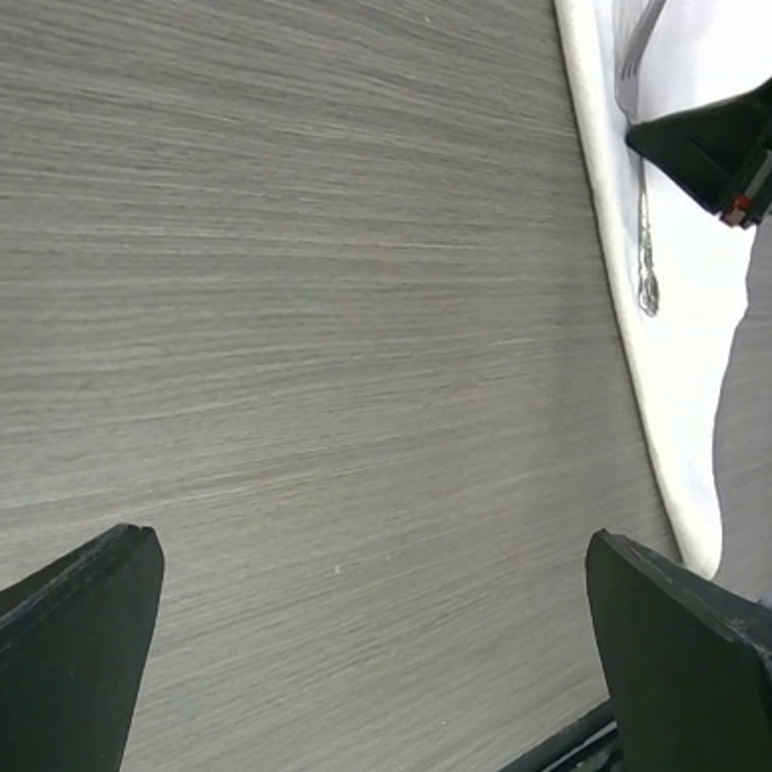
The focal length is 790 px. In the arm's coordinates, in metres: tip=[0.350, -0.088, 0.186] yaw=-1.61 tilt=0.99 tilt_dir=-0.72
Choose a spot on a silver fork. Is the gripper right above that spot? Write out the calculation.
Silver fork: pixel (629, 68)
Going straight down, the gripper lands at: (33, 433)
Error right in the image: about 0.373 m
Error up in the image: about 0.192 m
Image right, in the arm's axes = (cos(yaw), sin(yaw)) = (cos(-1.61), sin(-1.61)) = (-0.039, -0.999)
Image up, in the arm's axes = (-sin(yaw), cos(yaw)) = (0.999, -0.039)
Move = error right * image right + error up * image up = 0.373 * (-0.039, -0.999) + 0.192 * (0.999, -0.039) = (0.177, -0.380) m
Goal = tip + move = (0.350, -0.088) + (0.177, -0.380) = (0.527, -0.468) m
Length of the move = sqrt(0.177^2 + (-0.380)^2) = 0.419 m
Lined up (within 0.02 m)? 0.419 >= 0.02, so no
